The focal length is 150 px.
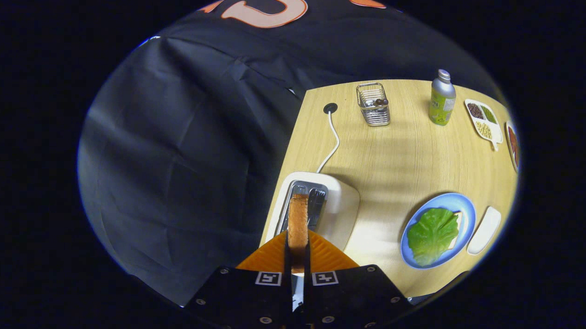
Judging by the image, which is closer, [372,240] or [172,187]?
[372,240]

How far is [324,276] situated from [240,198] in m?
0.770

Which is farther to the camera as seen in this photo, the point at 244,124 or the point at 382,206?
the point at 244,124

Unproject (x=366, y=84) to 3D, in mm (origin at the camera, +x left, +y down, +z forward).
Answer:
(-202, -260, 331)

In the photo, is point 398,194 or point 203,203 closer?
point 398,194

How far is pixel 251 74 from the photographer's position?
0.675 meters

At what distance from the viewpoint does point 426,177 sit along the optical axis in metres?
0.256

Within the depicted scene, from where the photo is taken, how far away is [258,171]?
0.895 meters

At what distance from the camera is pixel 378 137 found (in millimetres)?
373

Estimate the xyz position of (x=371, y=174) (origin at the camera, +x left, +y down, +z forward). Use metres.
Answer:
(-0.203, 0.029, 0.356)

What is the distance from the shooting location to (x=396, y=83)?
371 mm

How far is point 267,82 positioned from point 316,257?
925 mm

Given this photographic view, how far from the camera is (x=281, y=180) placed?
547 mm

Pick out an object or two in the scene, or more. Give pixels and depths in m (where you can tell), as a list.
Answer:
- black grommet (329, 108): 0.522 m
- green leaf (433, 235)
- wooden table (396, 155): 0.326 m
- wire metal holder (373, 104)
- blue plate (465, 206)
- white toaster (342, 202): 0.227 m

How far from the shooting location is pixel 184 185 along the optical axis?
533 millimetres

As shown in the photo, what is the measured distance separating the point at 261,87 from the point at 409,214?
927 mm

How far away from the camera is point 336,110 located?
1.640 ft

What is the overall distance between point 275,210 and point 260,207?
59.9 cm
